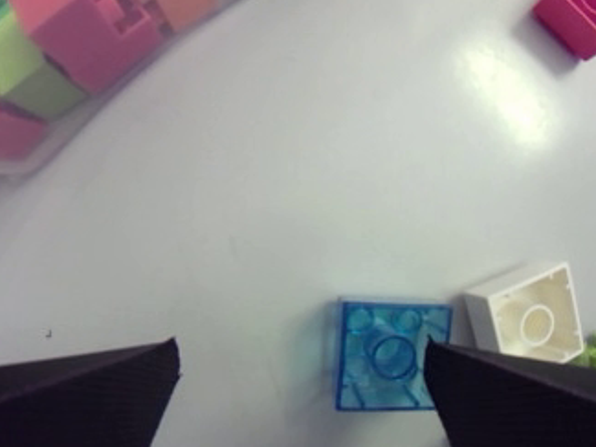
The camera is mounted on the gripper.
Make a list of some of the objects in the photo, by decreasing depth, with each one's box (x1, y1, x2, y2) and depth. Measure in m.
1. blue toy block: [336, 299, 453, 410], 0.121 m
2. white toy block: [464, 262, 585, 363], 0.112 m

